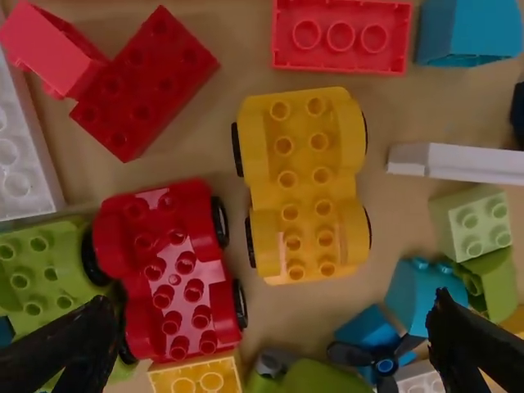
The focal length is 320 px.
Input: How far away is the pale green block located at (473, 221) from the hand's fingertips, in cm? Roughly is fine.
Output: around 13 centimeters
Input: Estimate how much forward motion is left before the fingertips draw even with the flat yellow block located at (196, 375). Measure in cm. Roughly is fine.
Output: around 4 centimeters
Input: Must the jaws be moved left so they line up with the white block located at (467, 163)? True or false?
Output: false
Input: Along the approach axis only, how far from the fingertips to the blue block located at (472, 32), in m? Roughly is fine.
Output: around 0.08 meters
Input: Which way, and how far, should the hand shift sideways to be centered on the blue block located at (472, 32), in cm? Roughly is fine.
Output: right 9 centimeters
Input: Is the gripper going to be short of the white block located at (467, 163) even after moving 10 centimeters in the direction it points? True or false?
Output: false
